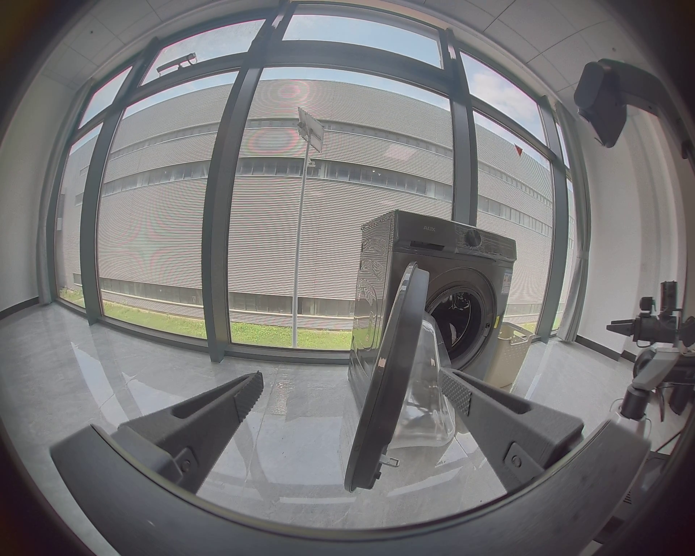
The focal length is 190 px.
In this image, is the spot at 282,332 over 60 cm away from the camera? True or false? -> True.
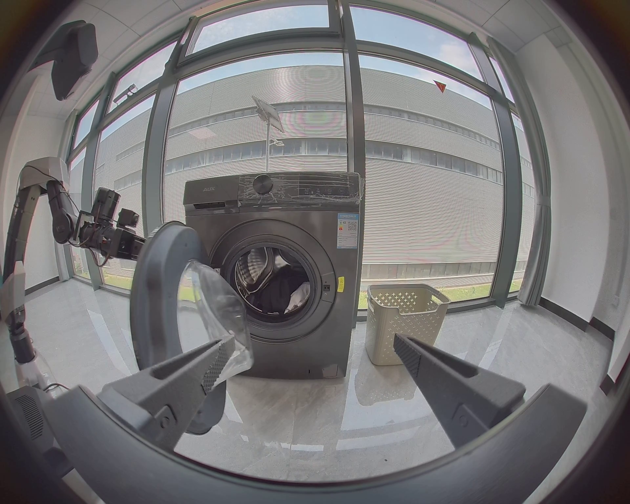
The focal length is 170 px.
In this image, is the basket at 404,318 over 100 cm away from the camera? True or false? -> False.
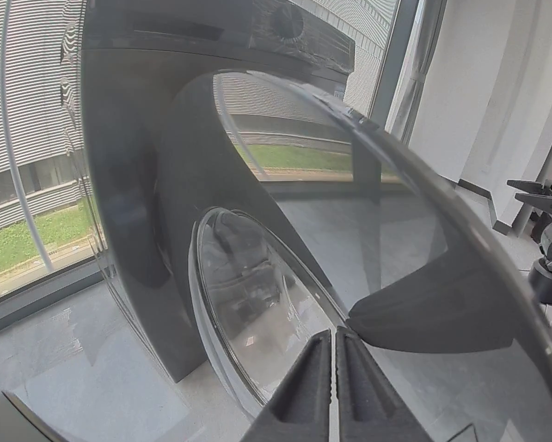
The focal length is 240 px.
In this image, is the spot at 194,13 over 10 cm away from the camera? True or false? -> True.
